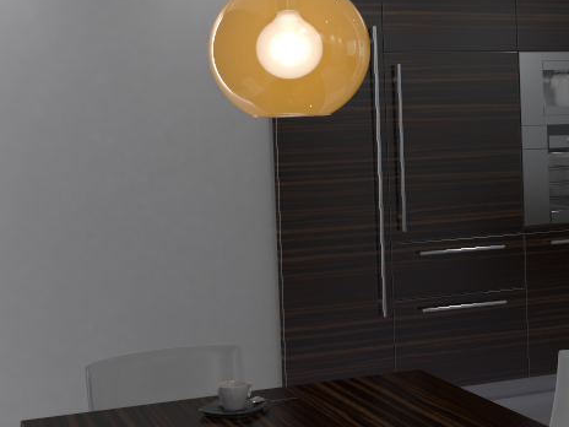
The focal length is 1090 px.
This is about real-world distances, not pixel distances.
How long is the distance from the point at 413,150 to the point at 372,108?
321 mm

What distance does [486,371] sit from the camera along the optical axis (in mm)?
5889

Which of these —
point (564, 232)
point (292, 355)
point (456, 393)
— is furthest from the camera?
point (564, 232)

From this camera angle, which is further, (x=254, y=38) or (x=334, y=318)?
(x=334, y=318)

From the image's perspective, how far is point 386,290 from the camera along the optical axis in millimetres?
5680

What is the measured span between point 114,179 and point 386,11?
1.64m

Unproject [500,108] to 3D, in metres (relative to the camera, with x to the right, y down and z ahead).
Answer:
(1.18, -0.57, 5.83)

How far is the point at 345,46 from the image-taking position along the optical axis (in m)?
2.27

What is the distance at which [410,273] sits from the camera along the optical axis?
18.8ft

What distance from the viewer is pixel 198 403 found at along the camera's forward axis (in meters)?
2.95

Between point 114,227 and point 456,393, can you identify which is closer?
point 456,393

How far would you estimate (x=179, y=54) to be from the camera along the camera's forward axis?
534cm

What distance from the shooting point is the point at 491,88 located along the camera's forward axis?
229 inches

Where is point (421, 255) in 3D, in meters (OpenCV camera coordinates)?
(0.72, 0.22, 5.73)

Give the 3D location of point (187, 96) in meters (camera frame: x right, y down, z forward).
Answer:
(-0.48, -0.58, 5.36)

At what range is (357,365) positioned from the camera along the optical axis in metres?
5.65

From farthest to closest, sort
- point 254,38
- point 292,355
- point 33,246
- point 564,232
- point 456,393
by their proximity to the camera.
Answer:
point 564,232
point 292,355
point 33,246
point 456,393
point 254,38

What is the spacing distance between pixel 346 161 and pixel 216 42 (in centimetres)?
329

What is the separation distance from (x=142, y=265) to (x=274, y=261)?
2.17ft

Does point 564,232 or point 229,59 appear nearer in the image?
point 229,59

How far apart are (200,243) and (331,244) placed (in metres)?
0.67

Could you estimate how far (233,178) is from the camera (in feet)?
17.9

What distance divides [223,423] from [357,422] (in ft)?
1.08
